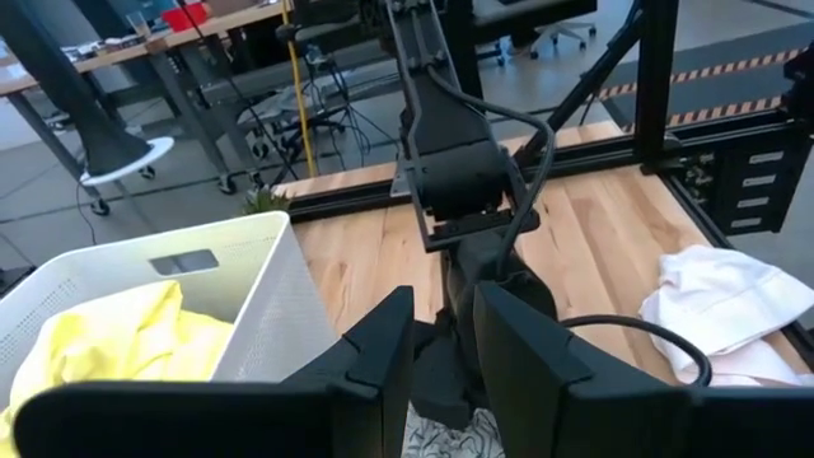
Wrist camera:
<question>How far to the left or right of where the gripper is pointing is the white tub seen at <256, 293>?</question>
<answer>0.129 m to the left, more or less.</answer>
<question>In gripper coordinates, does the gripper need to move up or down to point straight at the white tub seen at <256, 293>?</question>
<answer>Shift down.</answer>
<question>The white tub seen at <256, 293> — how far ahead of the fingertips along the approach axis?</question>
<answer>Something like 0.184 m.</answer>
